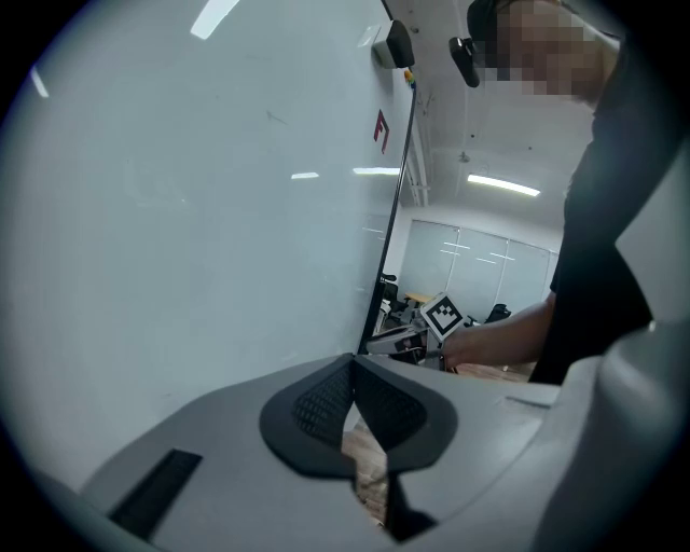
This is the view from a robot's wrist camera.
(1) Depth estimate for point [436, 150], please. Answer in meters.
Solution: 2.291 meters
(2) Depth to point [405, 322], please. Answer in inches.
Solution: 128.2 inches
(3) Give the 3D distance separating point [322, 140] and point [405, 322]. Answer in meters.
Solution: 3.566 meters
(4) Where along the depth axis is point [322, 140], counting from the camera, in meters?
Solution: 0.117 meters
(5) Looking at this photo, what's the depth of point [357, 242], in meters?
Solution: 0.226 meters
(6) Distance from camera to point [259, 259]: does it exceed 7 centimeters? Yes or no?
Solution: Yes
